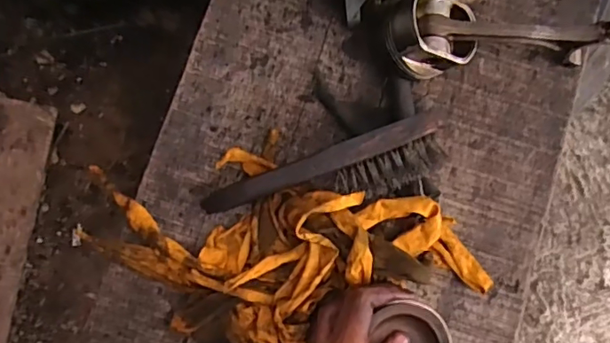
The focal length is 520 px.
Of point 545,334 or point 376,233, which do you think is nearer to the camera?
point 376,233

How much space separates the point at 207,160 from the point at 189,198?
35 millimetres

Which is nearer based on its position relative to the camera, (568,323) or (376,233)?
(376,233)

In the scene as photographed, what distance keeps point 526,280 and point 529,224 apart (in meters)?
0.048

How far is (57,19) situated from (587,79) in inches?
35.40

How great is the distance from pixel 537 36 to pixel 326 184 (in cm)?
21.4

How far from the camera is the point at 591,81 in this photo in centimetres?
65.6

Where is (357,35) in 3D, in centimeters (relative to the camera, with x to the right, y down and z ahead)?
(4.8, -12.4, 47.2)

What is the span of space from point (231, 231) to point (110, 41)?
67.2cm

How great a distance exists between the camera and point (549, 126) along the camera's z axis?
1.502ft

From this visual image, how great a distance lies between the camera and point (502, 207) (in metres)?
0.449

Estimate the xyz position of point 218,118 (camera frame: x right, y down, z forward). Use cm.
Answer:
(-7.4, -4.6, 45.8)

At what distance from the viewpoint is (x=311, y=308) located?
414mm

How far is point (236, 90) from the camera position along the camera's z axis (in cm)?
46.3

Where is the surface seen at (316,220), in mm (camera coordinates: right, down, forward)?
(9, 39, 418)

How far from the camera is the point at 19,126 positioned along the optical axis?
866 millimetres

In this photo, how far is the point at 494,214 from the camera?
447 millimetres

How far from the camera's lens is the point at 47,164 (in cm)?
92.8

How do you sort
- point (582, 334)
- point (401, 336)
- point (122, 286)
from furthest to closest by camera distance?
point (582, 334)
point (122, 286)
point (401, 336)

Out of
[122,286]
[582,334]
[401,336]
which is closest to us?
[401,336]

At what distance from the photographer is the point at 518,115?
460 mm

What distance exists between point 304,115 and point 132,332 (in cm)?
22.8

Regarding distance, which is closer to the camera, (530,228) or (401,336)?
(401,336)
